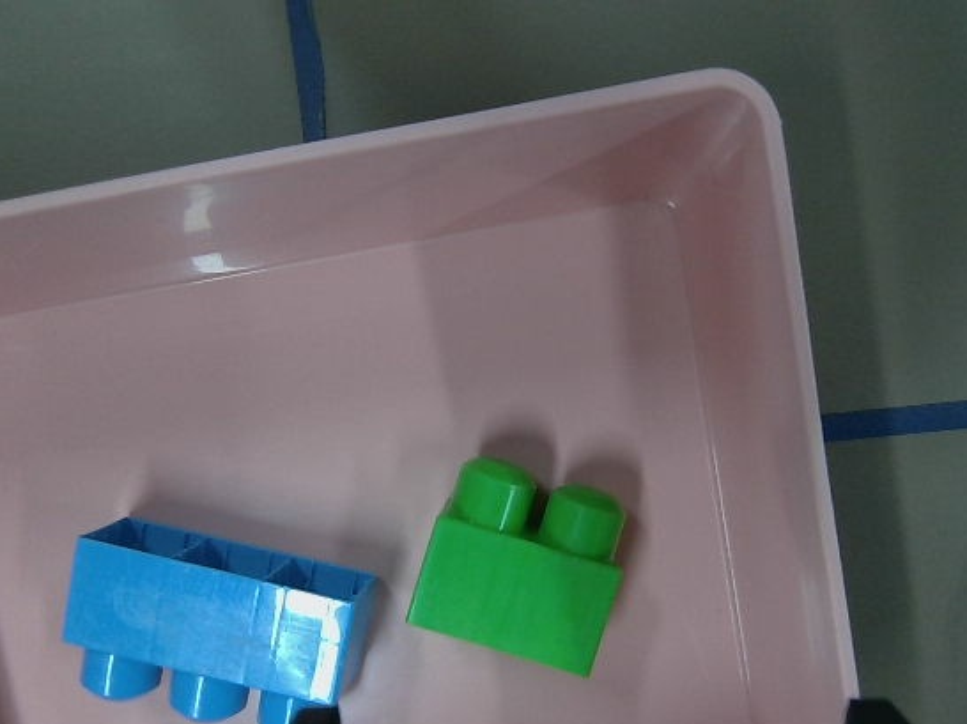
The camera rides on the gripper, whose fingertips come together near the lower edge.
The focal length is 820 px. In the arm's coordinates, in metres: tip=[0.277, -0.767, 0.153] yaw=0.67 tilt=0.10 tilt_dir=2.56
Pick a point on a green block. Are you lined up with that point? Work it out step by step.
Green block: at (507, 585)
Spot straight below the gripper: (576, 595)
Offset right in the picture ≈ -0.023 m
Offset up in the picture ≈ 0.004 m
Picture right, in the arm's axes = (cos(yaw), sin(yaw)) = (cos(0.67), sin(0.67)) = (0.784, 0.621)
Picture up, in the arm's axes = (-sin(yaw), cos(yaw)) = (-0.621, 0.784)
Move = offset right × picture right + offset up × picture up = -0.023 × (0.784, 0.621) + 0.004 × (-0.621, 0.784) = (-0.021, -0.011) m
Target = tip + move = (0.277, -0.767) + (-0.021, -0.011) = (0.256, -0.778) m
Distance to move = √((-0.021)² + (-0.011)²) = 0.024 m
Lined up (within 0.02 m)? 0.024 ≥ 0.02, so no
